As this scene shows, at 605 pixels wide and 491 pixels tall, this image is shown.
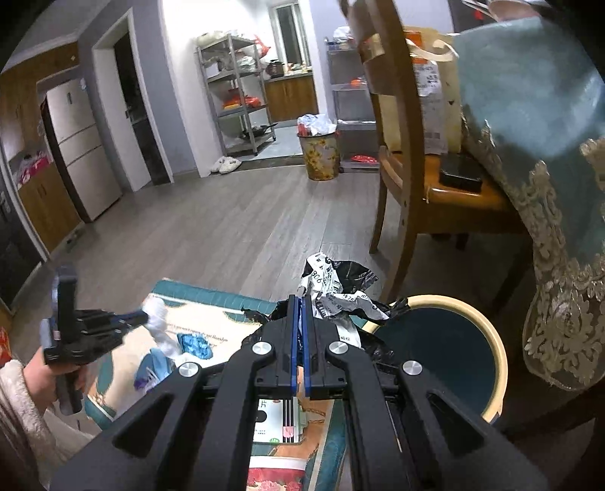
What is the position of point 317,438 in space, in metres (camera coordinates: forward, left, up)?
(0.233, -0.023, -0.256)

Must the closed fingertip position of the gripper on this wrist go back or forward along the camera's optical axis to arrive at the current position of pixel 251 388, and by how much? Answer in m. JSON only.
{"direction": "back", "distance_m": 0.067}

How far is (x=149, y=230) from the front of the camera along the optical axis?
1.306m

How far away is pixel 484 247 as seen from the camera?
73.3cm

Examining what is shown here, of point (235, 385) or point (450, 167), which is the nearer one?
point (235, 385)

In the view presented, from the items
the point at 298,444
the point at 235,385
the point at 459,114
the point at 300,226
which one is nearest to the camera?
the point at 235,385

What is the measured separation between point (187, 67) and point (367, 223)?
1.943 m

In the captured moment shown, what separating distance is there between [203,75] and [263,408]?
2.388 m

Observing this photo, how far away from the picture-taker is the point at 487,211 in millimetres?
298

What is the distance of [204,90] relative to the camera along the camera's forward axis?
65.05 inches

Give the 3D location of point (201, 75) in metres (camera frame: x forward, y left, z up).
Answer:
(1.561, 0.902, 1.576)

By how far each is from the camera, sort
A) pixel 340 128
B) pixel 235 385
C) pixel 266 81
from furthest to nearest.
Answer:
pixel 266 81 > pixel 340 128 > pixel 235 385

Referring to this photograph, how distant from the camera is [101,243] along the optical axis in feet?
4.434

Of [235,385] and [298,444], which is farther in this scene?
[298,444]

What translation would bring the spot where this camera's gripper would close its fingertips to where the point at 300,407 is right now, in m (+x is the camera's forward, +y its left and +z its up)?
(0.133, 0.001, -0.181)

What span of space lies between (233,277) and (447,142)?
31.71 inches

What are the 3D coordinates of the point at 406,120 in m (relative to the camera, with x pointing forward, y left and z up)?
(0.253, -0.141, 0.169)

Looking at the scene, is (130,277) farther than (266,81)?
No

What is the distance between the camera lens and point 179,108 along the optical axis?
4.821ft

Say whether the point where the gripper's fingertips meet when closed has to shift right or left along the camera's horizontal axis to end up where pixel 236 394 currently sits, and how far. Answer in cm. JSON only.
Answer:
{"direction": "left", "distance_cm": 2.0}

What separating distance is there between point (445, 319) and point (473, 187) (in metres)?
0.231

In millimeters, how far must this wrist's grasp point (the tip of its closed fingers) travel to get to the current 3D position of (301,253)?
766

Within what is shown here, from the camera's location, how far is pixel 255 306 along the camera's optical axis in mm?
432

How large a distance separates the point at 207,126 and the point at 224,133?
0.269m

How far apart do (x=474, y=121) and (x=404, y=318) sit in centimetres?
40.8

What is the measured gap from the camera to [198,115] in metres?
1.680

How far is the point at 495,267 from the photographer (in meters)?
0.642
